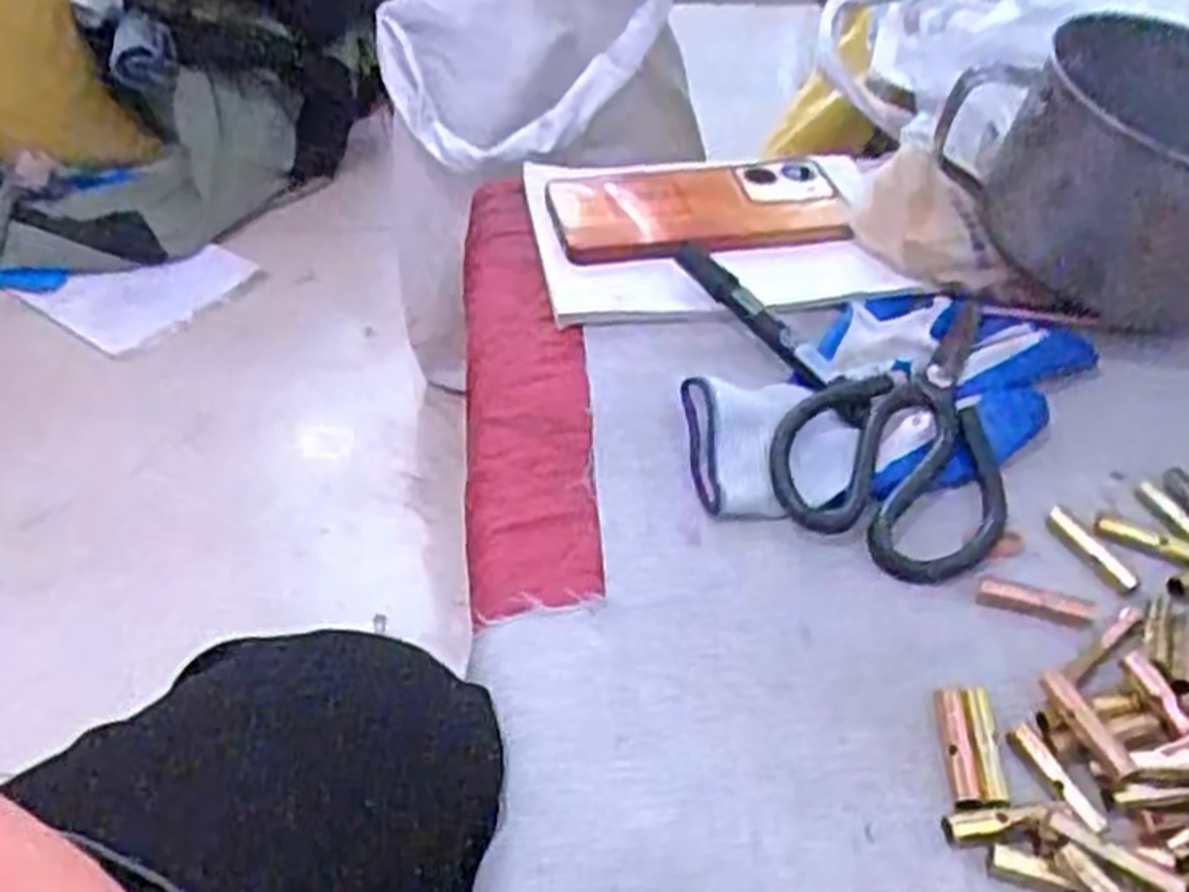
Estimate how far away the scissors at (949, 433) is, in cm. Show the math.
Edge pixels: (961, 300), (961, 574)
Actual size across the view ≈ 12.2 cm
Size in pixels = 574 - 300 = 274 px
Focal length ≈ 1120 px
Depth = focal length × actual size / size in pixels = 1120 × 12.2 / 274 = 49.9 cm
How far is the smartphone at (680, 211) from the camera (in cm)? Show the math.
Edge pixels: (553, 225), (842, 196)
Actual size across the view ≈ 15.9 cm
Size in pixels = √((842 - 553)² + (225 - 196)²) = 290 px
Depth = focal length × actual size / size in pixels = 1120 × 15.9 / 290 = 61.4 cm
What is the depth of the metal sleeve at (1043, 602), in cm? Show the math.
Edge pixels: (977, 587), (1096, 617)
Actual size across the view ≈ 4.7 cm
Size in pixels = √((1096 - 977)² + (617 - 587)²) = 123 px
Depth = focal length × actual size / size in pixels = 1120 × 4.7 / 123 = 42.8 cm
